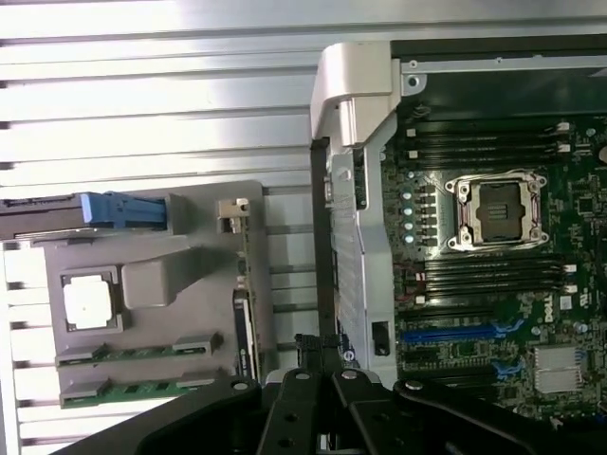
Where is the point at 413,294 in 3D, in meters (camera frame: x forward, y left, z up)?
(0.358, -0.106, -0.060)

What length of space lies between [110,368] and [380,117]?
34.6 centimetres

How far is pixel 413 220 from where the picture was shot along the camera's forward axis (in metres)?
0.362

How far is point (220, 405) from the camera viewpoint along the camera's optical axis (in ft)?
0.297

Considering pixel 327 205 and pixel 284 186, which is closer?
pixel 327 205

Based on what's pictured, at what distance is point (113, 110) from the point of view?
0.370 m

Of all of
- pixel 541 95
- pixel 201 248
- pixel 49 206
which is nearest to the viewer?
pixel 49 206

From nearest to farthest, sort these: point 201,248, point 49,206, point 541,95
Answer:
point 49,206, point 541,95, point 201,248

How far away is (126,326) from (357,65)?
1.033ft

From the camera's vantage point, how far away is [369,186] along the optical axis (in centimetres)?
22.6

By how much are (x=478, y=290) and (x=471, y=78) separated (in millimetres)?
217

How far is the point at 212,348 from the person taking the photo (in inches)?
14.10

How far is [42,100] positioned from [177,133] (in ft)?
0.453

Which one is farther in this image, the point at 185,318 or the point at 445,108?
the point at 185,318

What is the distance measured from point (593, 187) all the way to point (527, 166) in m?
0.072

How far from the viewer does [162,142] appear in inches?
14.67

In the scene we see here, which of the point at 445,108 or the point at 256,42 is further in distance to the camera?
the point at 256,42

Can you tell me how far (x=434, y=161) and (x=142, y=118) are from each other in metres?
0.292

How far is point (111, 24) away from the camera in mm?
368

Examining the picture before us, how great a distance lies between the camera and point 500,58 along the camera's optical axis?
213 mm

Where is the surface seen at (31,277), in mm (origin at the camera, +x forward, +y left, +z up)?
(371, 272, -46)

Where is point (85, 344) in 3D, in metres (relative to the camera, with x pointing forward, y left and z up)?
(0.365, 0.214, -0.111)

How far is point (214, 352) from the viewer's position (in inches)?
14.54
